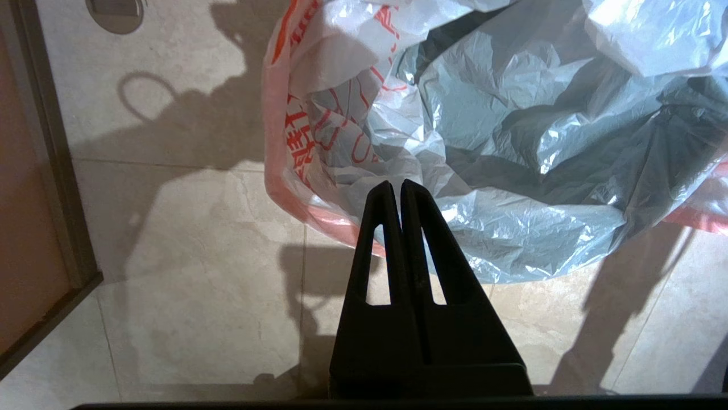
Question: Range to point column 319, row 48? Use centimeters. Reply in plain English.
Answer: It's about 19.2 centimeters away.

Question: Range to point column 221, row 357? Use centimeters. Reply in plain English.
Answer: It's about 62.4 centimeters away.

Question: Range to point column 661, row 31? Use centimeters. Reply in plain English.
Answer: It's about 18.1 centimeters away.

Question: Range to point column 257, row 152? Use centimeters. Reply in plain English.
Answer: It's about 49.0 centimeters away.

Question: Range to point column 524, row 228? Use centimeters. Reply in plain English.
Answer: It's about 24.2 centimeters away.

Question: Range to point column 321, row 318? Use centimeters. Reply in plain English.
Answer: It's about 60.0 centimeters away.

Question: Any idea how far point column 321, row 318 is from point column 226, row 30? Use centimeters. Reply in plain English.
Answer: About 43.5 centimeters apart.

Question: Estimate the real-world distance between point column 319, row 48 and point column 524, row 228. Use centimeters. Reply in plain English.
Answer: Roughly 17.0 centimeters.

